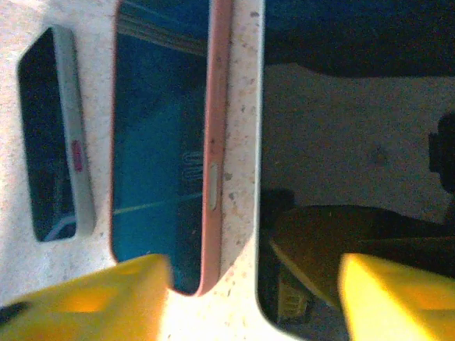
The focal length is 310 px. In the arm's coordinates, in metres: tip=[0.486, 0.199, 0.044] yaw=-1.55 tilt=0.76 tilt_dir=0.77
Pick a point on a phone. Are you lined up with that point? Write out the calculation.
Phone: pixel (63, 212)
Going straight down, the gripper lands at: (284, 256)
Offset right in the picture ~ -0.163 m
Offset up in the picture ~ 0.007 m
Picture right, in the arm's axes = (cos(yaw), sin(yaw)) = (cos(-1.55), sin(-1.55)) = (0.021, -1.000)
Picture up, in the arm's axes = (-sin(yaw), cos(yaw)) = (1.000, 0.021)
Move = offset right * picture right + offset up * picture up = -0.163 * (0.021, -1.000) + 0.007 * (1.000, 0.021) = (0.004, 0.163) m
Goal = tip + move = (0.486, 0.199) + (0.004, 0.163) = (0.490, 0.362) m
Length of the move = sqrt(0.004**2 + 0.163**2) = 0.163 m
Lined up (within 0.02 m)? 0.163 >= 0.02, so no
